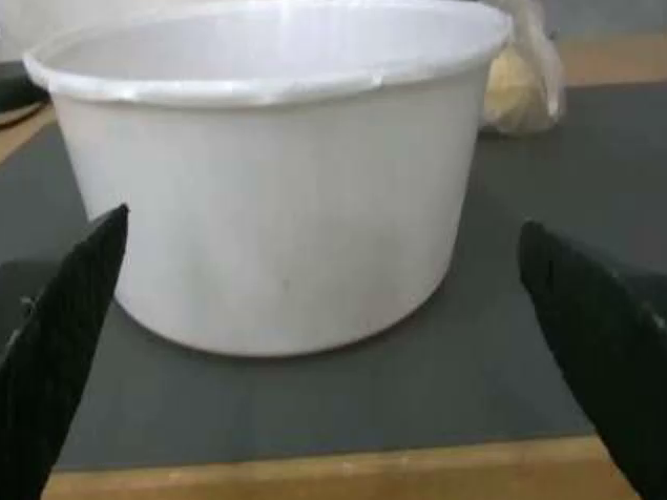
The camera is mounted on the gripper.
[INFO] the spot at pixel <400, 262> z distance from camera: 224 millimetres
[INFO] the spot at pixel <658, 379>-the spot at pixel <404, 212> closer to camera: the spot at pixel <658, 379>
[INFO] the spot at pixel <212, 269> distance from lens: 203 millimetres
[INFO] measured depth of the spot at pixel <484, 295>: 255 millimetres
